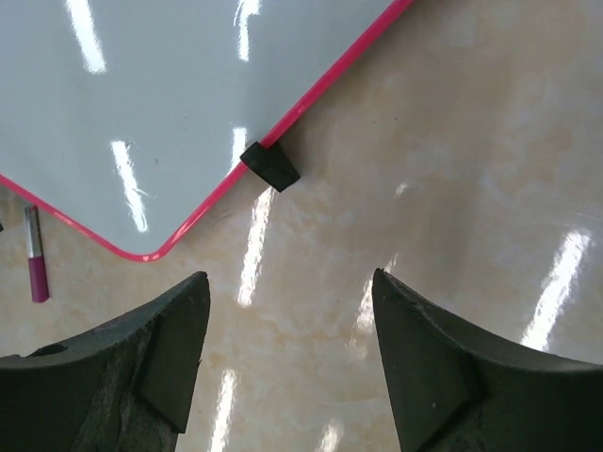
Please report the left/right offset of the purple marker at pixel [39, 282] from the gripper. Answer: left: 9.3 inches
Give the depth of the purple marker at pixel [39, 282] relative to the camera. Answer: 13.2 inches
